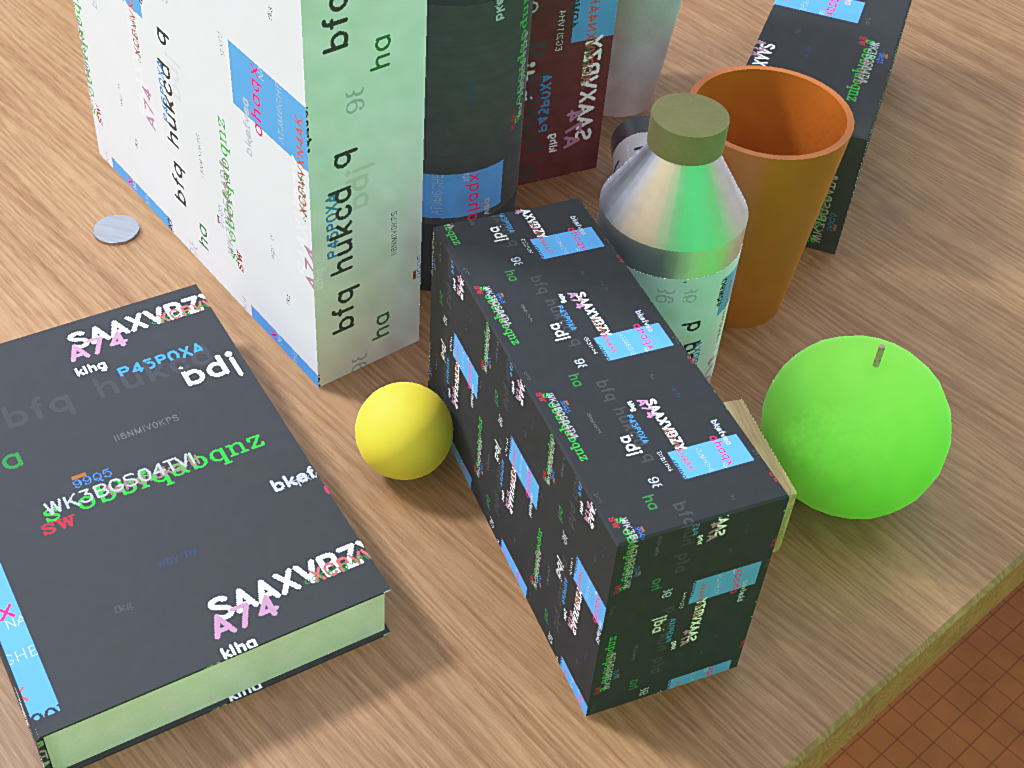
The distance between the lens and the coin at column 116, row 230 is 67.4 cm.
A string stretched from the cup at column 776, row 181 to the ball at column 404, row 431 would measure 18.8 cm.
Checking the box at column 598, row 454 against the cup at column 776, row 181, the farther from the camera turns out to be the cup.
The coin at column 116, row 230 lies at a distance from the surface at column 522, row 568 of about 28.2 cm.
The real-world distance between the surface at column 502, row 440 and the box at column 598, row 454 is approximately 6.7 cm.
